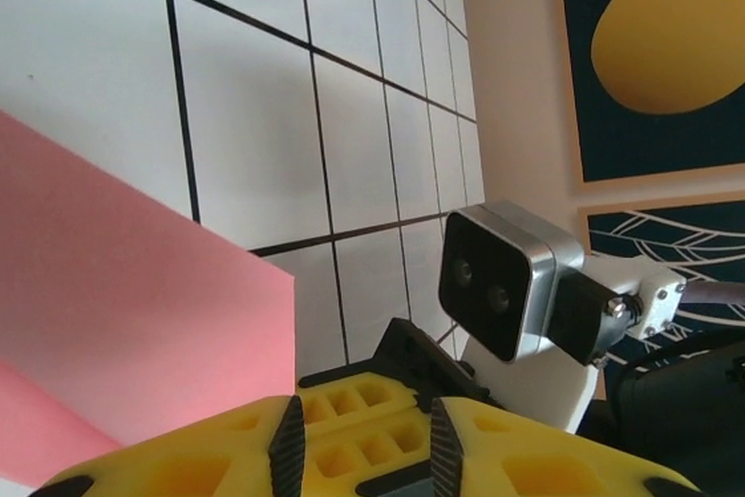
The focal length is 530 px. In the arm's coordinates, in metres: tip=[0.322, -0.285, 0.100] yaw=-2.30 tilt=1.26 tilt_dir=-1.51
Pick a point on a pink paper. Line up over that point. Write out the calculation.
Pink paper: at (4, 428)
Where the gripper would land: (66, 408)
Gap right in the image ≈ -0.011 m
Gap up in the image ≈ -0.004 m
Image right, in the arm's axes = (cos(yaw), sin(yaw)) = (cos(-2.30), sin(-2.30)) = (-0.666, -0.746)
Image up, in the arm's axes = (-sin(yaw), cos(yaw)) = (0.746, -0.666)
Move = gap right × image right + gap up × image up = -0.011 × (-0.666, -0.746) + (-0.004) × (0.746, -0.666) = (0.004, 0.011) m
Target = tip + move = (0.322, -0.285) + (0.004, 0.011) = (0.326, -0.274) m
Length of the move = √(0.004² + 0.011²) = 0.012 m
Lined up already (within 0.02 m)? 0.012 < 0.02, so yes
